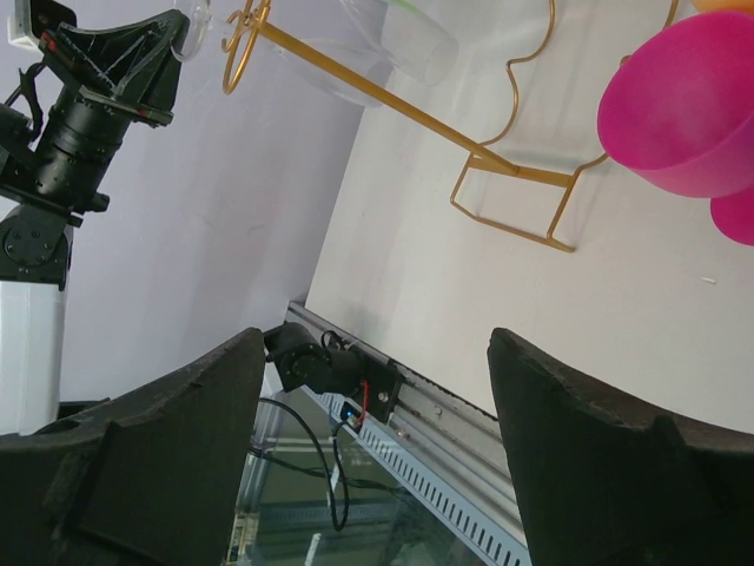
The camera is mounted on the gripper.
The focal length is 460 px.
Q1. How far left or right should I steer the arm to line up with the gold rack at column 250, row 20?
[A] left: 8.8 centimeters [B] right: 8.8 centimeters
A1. A

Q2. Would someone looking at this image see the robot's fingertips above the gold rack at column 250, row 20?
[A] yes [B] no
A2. B

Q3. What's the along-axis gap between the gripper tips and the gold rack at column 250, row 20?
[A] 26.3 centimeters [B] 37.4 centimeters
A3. A

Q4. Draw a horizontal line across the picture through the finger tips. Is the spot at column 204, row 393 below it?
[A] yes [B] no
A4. A

